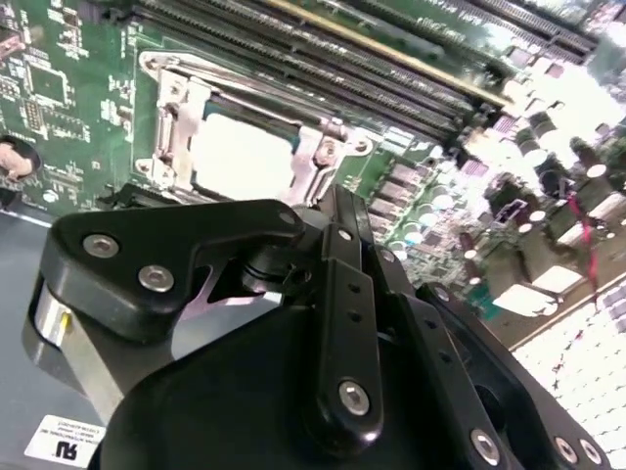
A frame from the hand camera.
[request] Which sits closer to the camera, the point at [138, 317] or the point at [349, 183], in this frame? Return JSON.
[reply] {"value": "point at [138, 317]"}
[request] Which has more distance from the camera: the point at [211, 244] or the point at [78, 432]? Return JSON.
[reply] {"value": "point at [78, 432]"}
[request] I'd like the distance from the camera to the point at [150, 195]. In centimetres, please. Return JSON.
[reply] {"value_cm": 20.8}
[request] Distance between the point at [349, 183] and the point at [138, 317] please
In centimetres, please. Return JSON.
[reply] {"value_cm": 13.5}
